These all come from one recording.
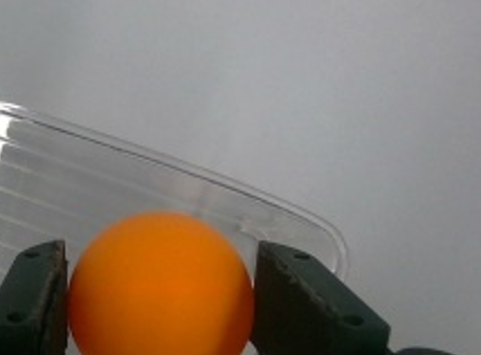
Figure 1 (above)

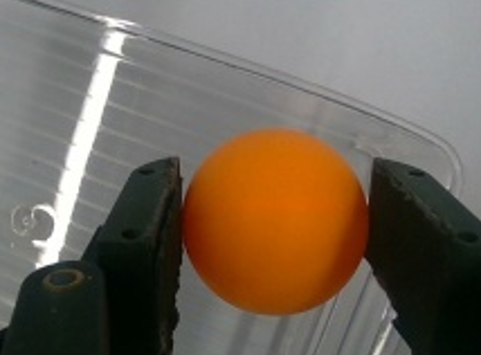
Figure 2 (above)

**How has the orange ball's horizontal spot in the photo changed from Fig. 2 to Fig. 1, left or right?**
Left.

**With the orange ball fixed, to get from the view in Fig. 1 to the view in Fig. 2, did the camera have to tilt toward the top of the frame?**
No.

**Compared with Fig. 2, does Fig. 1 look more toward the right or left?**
Right.

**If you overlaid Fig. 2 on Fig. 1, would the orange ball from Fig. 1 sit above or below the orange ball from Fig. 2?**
Below.

